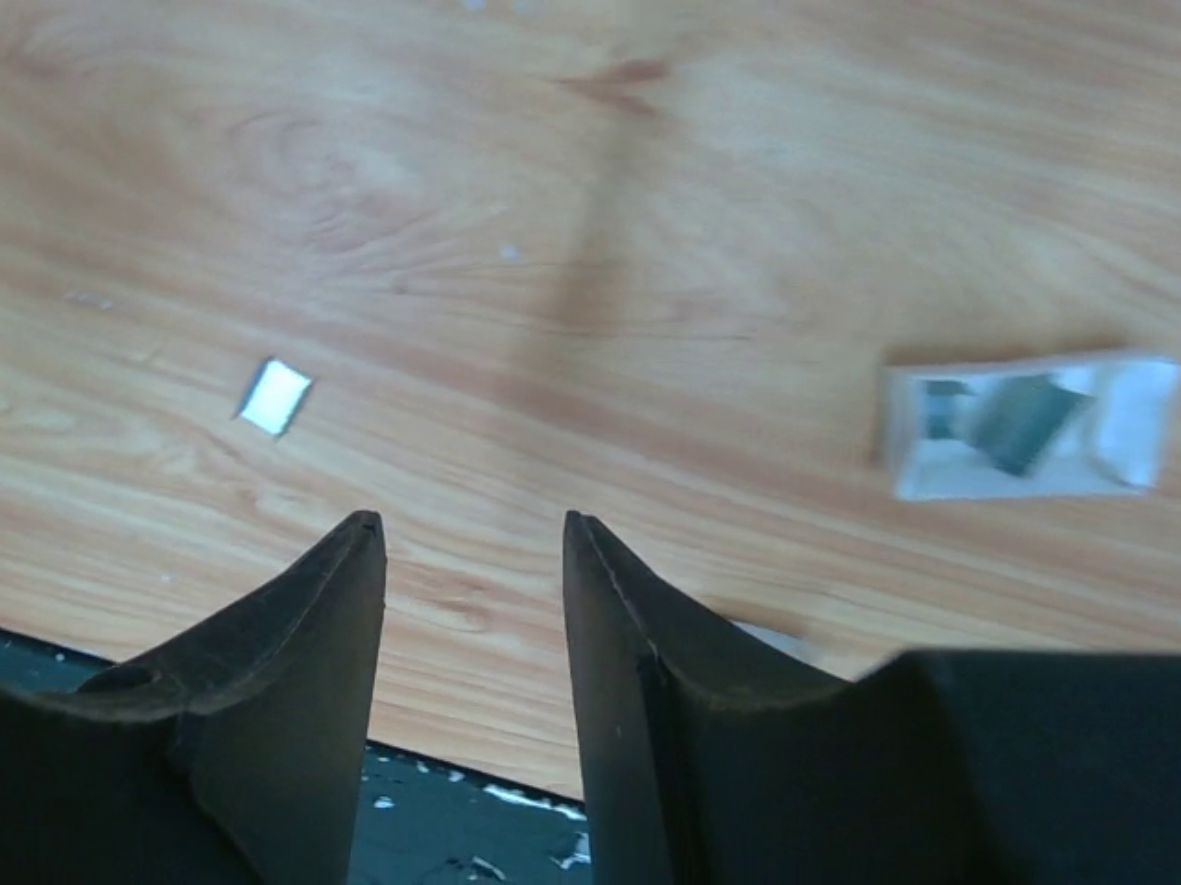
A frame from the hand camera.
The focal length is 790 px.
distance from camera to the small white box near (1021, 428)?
18.0 centimetres

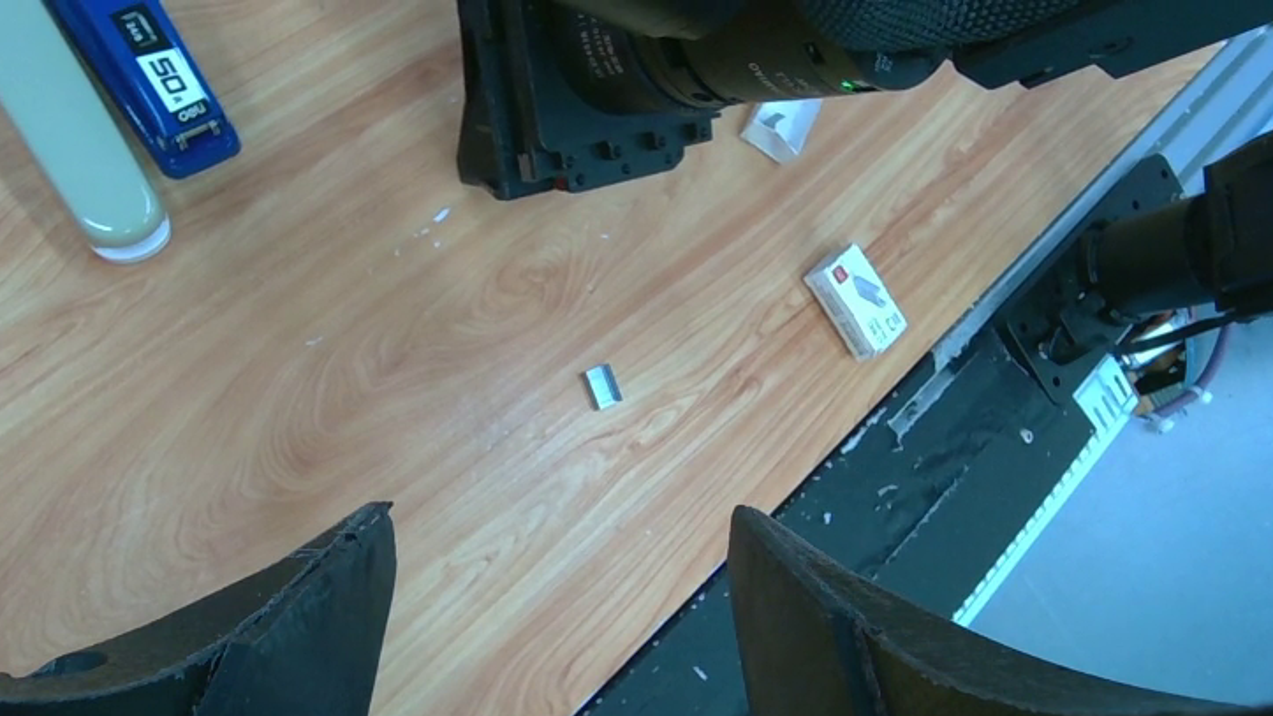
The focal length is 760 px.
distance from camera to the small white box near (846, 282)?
39.2 centimetres

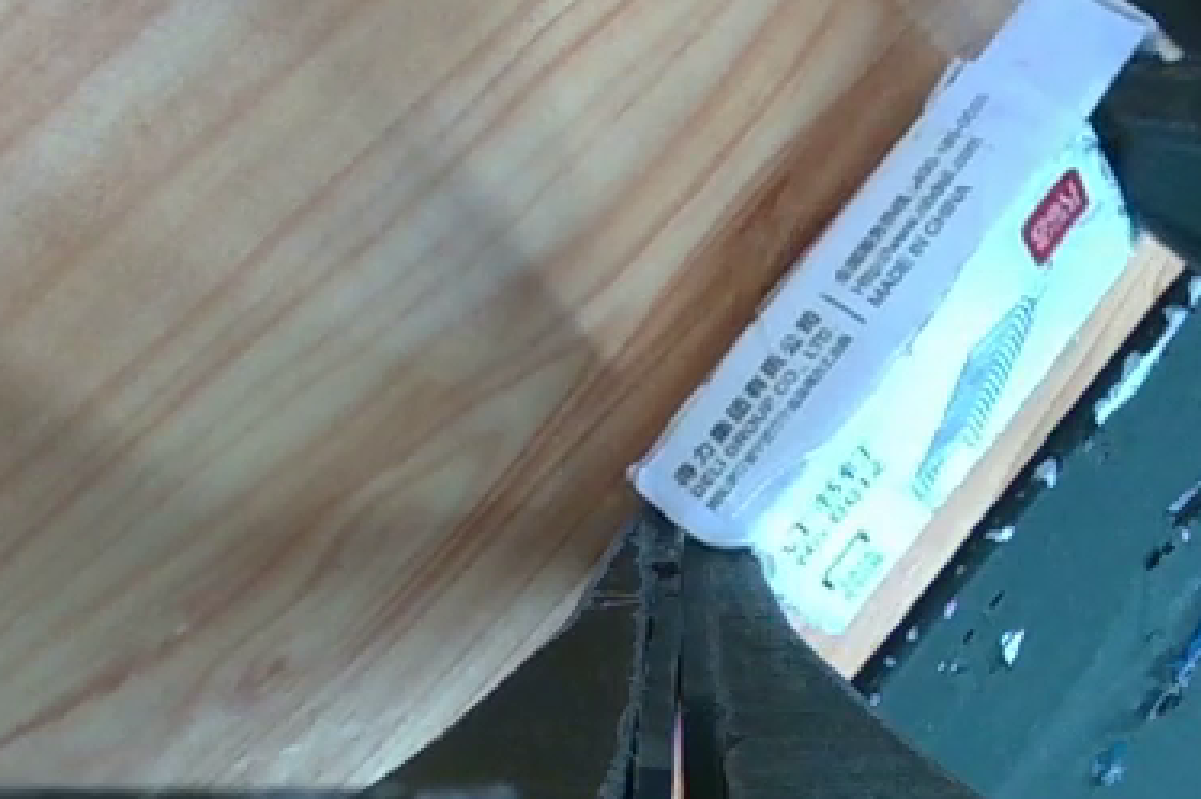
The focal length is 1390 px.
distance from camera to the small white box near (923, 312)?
13.0 centimetres

